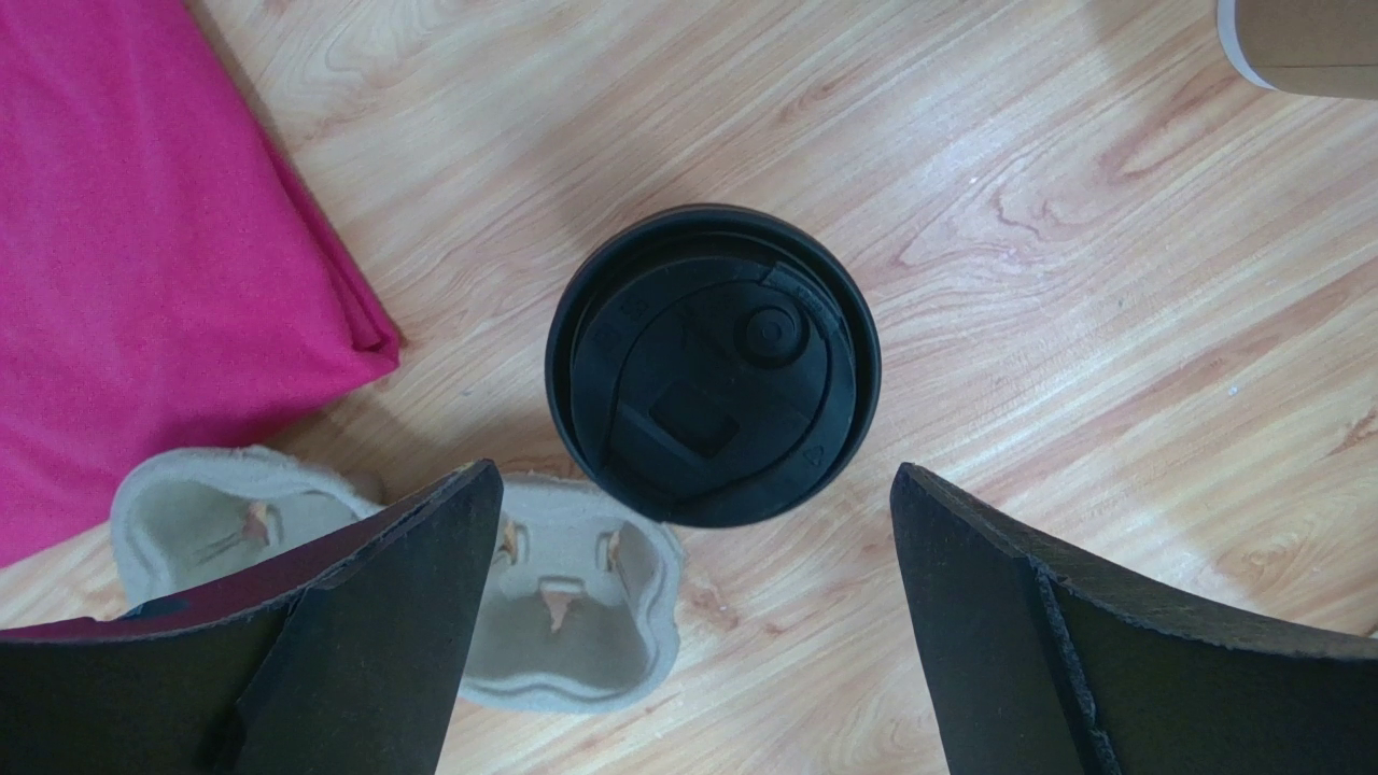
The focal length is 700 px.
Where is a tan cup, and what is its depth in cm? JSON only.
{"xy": [1298, 41], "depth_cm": 20.6}
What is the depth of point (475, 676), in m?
0.28
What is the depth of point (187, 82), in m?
0.23
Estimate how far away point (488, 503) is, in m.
0.14
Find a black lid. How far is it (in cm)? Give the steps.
Pixel: (715, 348)
Opposite edges: (640, 223), (783, 510)
Apparent size = sqrt((783 - 640)^2 + (510 - 223)^2) = 321 px
Actual size: about 8.2 cm
Distance from the camera = focal length * actual size / apparent size = 700 * 8.2 / 321 = 17.9 cm
